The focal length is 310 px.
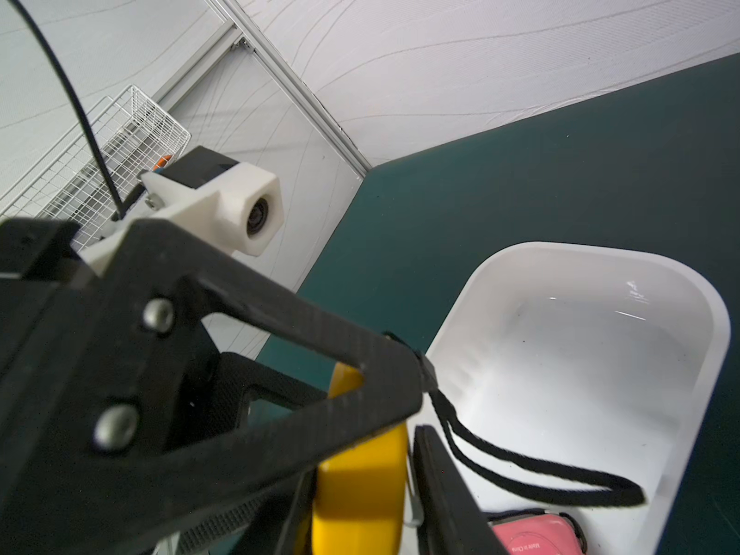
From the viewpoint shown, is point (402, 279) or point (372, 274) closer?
point (402, 279)

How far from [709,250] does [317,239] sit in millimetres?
616

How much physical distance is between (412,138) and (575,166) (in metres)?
0.336

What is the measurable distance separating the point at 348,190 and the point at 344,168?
0.168 feet

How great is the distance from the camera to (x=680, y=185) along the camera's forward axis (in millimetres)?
293

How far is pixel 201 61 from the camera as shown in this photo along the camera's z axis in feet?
1.836

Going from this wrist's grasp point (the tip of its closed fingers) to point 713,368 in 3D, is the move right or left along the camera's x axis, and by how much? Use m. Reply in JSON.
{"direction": "right", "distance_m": 0.179}

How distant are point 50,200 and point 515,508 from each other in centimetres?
68.1

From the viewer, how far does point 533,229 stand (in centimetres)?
37.2

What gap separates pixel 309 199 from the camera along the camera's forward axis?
27.90 inches

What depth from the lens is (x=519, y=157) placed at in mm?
459

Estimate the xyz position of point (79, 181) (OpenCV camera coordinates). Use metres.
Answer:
(-0.450, -0.138, 0.462)

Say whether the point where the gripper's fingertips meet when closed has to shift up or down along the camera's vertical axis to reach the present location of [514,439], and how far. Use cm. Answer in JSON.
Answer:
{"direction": "down", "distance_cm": 7.4}

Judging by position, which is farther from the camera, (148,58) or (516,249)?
(148,58)

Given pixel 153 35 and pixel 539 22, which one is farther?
pixel 153 35

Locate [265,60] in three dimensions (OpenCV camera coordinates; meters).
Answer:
(-0.214, -0.411, 0.615)

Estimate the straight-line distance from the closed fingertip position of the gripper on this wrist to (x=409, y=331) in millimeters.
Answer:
311

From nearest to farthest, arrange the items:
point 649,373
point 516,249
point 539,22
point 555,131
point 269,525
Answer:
1. point 269,525
2. point 649,373
3. point 516,249
4. point 539,22
5. point 555,131

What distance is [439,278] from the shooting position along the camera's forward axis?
1.383ft

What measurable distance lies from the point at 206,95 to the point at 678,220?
0.705m

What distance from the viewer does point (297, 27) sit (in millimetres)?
558

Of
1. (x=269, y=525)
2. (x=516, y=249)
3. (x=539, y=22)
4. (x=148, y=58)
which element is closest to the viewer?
(x=269, y=525)

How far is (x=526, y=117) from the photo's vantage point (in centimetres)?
49.9

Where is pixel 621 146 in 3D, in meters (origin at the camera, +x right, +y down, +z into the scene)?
(0.283, -0.138, 0.359)

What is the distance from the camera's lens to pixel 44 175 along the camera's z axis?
452 millimetres

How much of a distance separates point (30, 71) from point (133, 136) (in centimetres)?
15.0

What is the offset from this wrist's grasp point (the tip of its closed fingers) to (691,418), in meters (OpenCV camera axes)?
(0.165, 0.018, 0.069)
